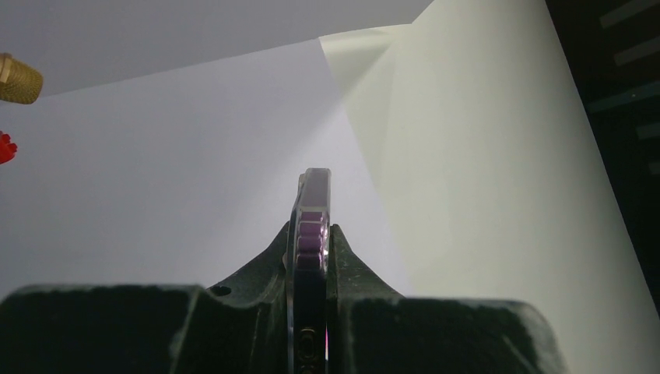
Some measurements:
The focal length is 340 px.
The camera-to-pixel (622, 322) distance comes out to 135.1 centimeters.
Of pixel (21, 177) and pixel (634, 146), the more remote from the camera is pixel (634, 146).
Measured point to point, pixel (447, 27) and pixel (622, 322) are 136.5 centimeters apart.
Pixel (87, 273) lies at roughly 62.8 centimeters from the camera.
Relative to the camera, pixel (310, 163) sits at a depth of 84.5 centimeters.
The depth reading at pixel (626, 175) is 139.3 centimeters.
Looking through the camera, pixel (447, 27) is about 117.4 centimeters away.
